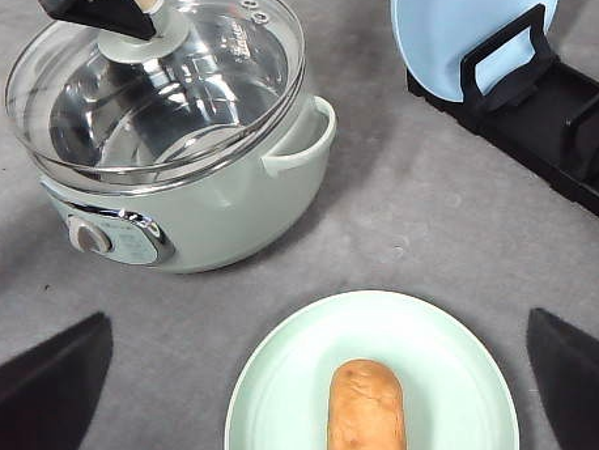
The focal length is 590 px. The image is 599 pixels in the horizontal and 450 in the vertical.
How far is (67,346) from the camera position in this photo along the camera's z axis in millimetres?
110

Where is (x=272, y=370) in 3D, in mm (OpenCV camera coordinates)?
(-20, 110, 457)

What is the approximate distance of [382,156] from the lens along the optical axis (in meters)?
0.569

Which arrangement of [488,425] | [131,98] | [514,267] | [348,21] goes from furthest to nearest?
[348,21] > [131,98] > [514,267] > [488,425]

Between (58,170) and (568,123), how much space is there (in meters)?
0.397

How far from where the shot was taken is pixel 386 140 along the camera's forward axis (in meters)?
0.580

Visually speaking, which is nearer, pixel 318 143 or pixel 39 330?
pixel 318 143

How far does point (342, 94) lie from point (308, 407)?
1.087 feet

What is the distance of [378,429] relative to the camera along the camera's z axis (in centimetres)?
38.1

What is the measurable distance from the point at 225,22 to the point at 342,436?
0.363m

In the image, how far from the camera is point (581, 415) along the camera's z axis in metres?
0.093

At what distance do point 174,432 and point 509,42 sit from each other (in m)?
0.456

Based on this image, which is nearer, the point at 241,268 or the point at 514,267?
the point at 514,267

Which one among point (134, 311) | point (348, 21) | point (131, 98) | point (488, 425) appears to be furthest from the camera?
point (348, 21)

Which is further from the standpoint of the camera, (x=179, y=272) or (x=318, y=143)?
(x=179, y=272)

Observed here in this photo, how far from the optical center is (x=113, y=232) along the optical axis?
1.488 ft

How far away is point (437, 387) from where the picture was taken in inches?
17.03

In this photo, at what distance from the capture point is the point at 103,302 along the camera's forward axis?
53.8 centimetres

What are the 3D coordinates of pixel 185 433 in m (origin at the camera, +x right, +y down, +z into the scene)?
(-0.085, 0.156, 0.459)

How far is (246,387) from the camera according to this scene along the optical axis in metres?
0.447

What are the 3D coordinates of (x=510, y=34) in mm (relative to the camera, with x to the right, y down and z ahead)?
(196, -176, 533)

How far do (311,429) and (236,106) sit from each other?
1.025 ft

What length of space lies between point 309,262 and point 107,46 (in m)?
0.246
